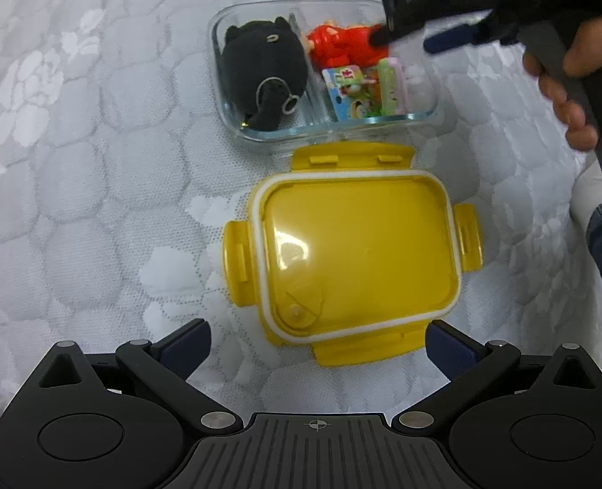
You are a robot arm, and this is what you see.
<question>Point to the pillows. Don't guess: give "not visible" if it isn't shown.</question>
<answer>not visible</answer>
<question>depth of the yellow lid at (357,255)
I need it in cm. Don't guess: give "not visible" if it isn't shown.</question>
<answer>Roughly 29.3 centimetres.</answer>
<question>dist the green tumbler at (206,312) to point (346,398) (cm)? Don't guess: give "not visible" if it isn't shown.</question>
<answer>not visible</answer>
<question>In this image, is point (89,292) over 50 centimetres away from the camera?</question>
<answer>Nope.</answer>
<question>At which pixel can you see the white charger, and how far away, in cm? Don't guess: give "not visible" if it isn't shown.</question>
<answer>not visible</answer>
